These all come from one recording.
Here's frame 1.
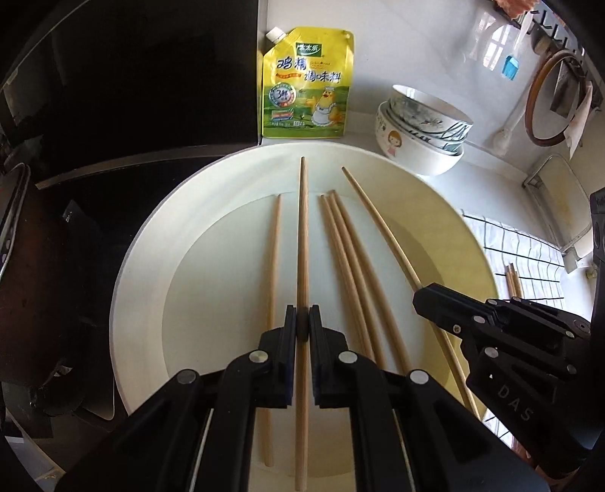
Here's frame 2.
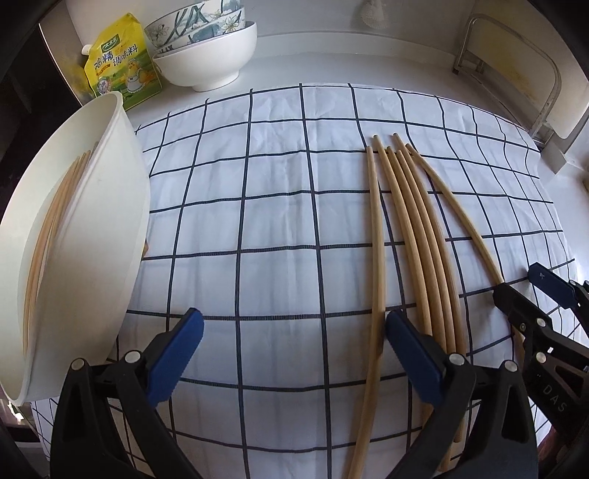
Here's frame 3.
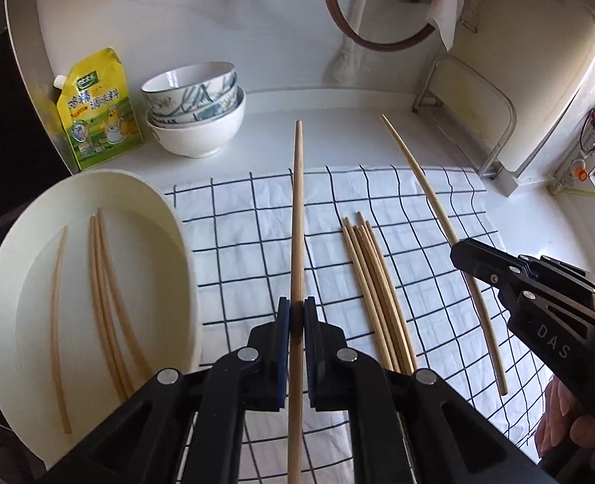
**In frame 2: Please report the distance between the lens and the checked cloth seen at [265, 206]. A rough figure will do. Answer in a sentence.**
Its depth is about 143 mm.

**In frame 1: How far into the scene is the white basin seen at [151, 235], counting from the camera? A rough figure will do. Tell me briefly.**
Depth: 139 mm.

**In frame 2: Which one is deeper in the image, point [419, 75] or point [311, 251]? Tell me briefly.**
Point [419, 75], I'd say.

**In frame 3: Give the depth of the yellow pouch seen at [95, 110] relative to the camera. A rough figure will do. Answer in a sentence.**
Its depth is about 256 mm.

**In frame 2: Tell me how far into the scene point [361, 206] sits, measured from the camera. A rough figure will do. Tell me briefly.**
Maybe 139 mm.

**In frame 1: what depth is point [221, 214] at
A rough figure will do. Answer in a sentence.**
That's 204 mm.

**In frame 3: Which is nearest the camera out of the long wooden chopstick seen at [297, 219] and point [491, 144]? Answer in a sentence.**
It's the long wooden chopstick seen at [297, 219].

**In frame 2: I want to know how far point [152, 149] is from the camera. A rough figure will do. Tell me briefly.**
Somewhere near 179 mm.

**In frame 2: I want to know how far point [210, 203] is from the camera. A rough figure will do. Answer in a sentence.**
Its depth is about 147 mm.

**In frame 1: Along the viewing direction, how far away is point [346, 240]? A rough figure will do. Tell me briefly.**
About 206 mm.

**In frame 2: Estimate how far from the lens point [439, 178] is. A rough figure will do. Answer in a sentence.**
That's 143 mm.

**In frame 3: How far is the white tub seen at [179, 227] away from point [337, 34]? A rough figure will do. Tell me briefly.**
Roughly 380 mm in a straight line.

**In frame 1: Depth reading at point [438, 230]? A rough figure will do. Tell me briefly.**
Roughly 194 mm.

